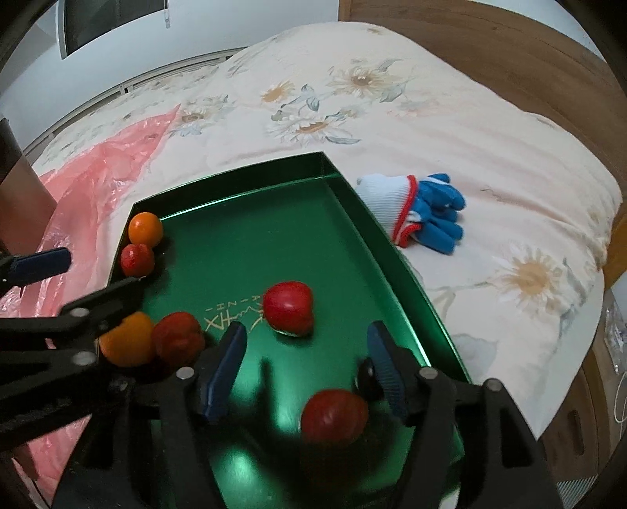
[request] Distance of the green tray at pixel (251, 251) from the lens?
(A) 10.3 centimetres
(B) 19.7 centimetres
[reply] B
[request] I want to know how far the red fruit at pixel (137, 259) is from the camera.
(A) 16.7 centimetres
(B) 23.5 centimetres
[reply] A
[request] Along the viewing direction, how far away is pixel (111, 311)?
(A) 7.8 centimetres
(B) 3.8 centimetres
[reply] A
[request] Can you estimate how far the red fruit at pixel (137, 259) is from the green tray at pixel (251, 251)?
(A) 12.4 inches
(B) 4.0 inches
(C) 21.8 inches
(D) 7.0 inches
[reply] B
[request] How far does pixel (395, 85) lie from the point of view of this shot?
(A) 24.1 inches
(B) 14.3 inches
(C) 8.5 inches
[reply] B
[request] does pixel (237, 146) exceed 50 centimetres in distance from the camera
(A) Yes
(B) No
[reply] B
